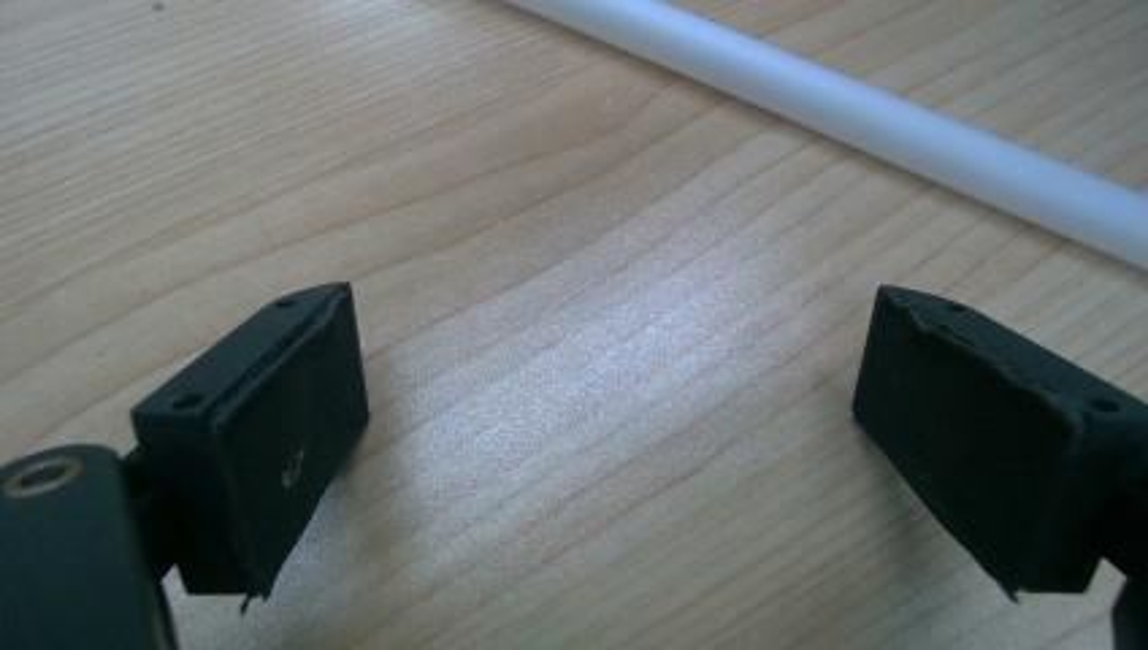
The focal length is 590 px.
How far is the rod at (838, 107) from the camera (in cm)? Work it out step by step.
True size ≈ 1.3 cm
Endpoints: (826, 137), (850, 79)
Apparent size = √((850 − 826)² + (137 − 79)²) = 63 px
Depth = focal length × true size / apparent size = 590 × 1.3 / 63 = 12.2 cm
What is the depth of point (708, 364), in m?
0.105
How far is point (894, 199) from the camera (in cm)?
12.0
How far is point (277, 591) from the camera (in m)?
0.089
